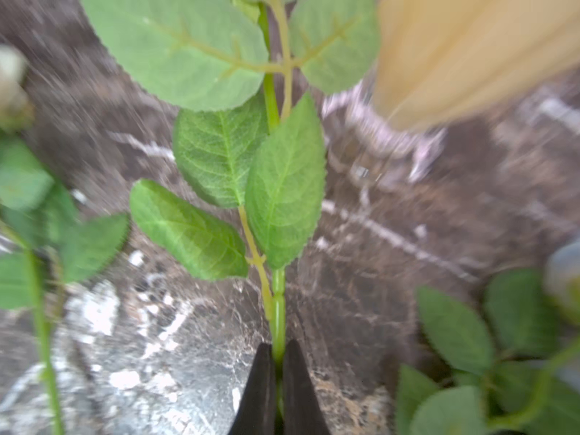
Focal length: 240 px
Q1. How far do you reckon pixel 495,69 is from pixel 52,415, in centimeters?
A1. About 27.0 centimetres.

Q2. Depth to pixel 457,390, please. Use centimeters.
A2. That's 13.2 centimetres.

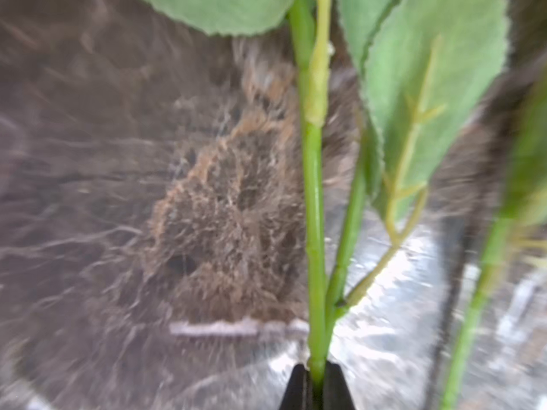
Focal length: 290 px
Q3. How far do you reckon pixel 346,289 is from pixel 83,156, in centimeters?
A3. About 9.8 centimetres.

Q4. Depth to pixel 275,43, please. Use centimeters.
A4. That's 9.6 centimetres.

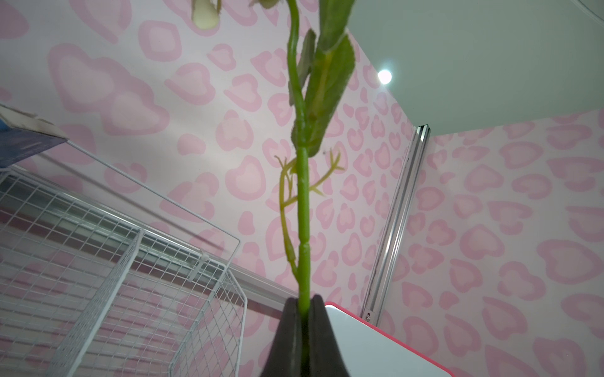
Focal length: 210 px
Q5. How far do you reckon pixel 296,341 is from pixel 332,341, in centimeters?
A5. About 1.2 centimetres.

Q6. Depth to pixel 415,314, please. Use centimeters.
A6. That's 47.0 centimetres.

